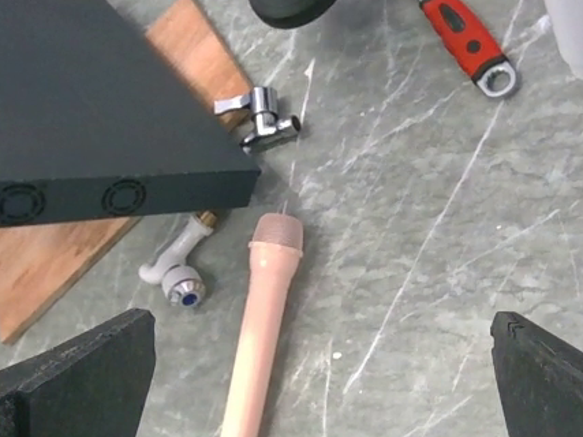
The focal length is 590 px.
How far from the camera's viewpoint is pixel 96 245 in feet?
2.32

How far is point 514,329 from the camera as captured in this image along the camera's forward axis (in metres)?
0.12

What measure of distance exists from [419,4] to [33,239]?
0.55m

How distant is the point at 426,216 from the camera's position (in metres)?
0.49

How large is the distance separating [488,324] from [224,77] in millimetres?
400

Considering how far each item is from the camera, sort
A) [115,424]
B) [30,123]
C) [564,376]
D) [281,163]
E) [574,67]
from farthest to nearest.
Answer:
[281,163] → [30,123] → [574,67] → [115,424] → [564,376]

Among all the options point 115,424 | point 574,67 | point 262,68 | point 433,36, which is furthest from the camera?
point 262,68

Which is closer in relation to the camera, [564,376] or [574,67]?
[564,376]

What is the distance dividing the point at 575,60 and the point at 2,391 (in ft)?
1.13

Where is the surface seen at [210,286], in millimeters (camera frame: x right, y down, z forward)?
(-80, 69, 604)

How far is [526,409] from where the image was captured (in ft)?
0.37

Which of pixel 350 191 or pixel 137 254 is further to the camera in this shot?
pixel 137 254

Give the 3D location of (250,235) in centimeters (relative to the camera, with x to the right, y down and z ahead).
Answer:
(-4.0, 1.8, 59.7)

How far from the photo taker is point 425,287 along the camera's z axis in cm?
47.6

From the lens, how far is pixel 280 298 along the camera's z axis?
523 mm

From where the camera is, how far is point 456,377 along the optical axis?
0.44 meters

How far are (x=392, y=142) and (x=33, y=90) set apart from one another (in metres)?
0.33

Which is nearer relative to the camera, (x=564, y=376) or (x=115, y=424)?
(x=564, y=376)

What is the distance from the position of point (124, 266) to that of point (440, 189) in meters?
0.37

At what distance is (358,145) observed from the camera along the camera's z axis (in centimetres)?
55.8

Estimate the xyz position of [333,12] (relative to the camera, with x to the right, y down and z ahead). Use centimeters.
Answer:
(4.6, -21.5, 62.9)

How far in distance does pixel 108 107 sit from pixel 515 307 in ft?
1.33

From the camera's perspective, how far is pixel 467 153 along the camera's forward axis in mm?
492
